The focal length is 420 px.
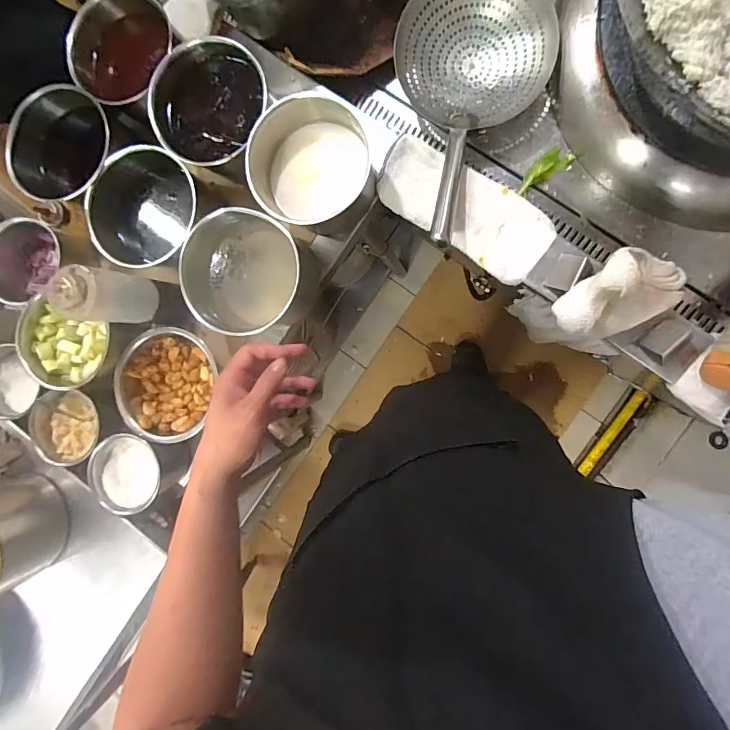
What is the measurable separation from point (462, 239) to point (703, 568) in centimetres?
52.5

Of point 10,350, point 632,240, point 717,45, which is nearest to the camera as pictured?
point 717,45

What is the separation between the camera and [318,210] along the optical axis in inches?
27.31

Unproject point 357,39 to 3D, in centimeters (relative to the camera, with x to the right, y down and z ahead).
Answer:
(-1.2, -62.7, 74.6)

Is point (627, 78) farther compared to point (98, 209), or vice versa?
point (98, 209)

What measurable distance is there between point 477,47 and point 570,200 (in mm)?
291

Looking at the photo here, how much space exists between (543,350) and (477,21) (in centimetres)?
97.2

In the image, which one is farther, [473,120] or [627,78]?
[473,120]

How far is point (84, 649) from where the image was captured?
0.748 m

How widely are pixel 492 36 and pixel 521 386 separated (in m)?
1.029

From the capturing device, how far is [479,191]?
0.604 meters

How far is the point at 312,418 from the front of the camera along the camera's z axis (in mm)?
1507

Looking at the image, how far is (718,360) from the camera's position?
0.521 m

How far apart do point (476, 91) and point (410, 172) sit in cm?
18.8

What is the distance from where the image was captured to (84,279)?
542mm

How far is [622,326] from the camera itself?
544 mm

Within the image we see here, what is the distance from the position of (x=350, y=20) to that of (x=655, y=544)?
0.914 meters

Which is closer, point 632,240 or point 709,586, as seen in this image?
point 709,586

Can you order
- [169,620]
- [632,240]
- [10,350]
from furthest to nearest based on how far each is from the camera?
[10,350], [632,240], [169,620]

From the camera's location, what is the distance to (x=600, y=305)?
0.516m

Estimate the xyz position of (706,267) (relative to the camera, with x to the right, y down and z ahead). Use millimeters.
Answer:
(538, -157, 617)

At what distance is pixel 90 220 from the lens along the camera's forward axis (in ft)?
2.086

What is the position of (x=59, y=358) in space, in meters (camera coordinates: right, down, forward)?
(-0.466, -0.019, 0.687)
